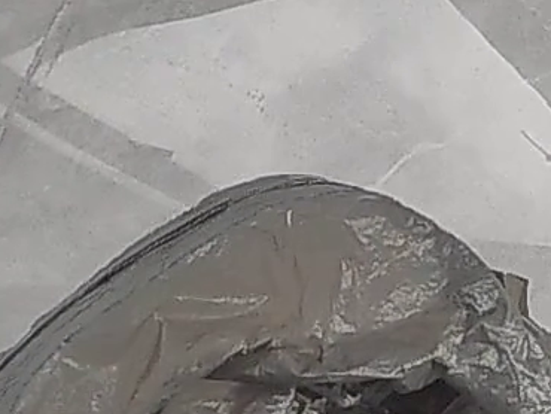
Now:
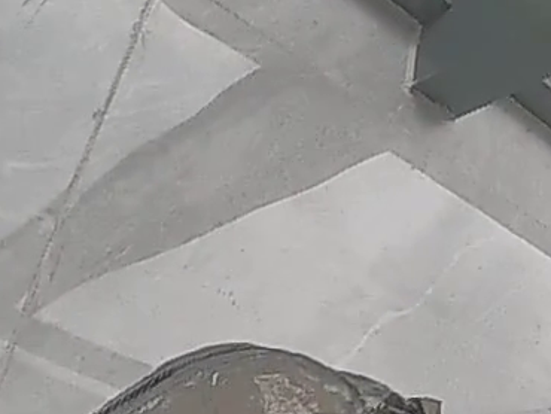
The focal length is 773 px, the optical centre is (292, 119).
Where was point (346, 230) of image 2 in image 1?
[393, 42]
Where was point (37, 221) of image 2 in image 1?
out of view
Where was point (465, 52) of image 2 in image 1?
out of view
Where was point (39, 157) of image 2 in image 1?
out of view
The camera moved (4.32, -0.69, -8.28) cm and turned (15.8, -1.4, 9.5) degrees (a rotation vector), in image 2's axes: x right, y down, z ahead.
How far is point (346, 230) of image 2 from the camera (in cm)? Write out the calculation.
Same point in image 1: (393, 42)
Lens distortion: small
With the camera's turn undone = (393, 42) rotated by (-15.8, 1.4, -9.5) degrees = (417, 238)
Parallax in x = 417 - 346 = 71 px
Pixels from centre = 417 - 292 = 125 px
Depth = (focal length · move right - pixels from centre · move ahead) / parallax = (773 · 4.32 - 125 · (-8.28)) / 71 = (3339.36 - (-1035)) / 71 = 4374.36 / 71 = 61.6 cm
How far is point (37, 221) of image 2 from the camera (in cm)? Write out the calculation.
Same point in image 1: out of view, so can't triangulate
Depth ≈ 46.3 cm
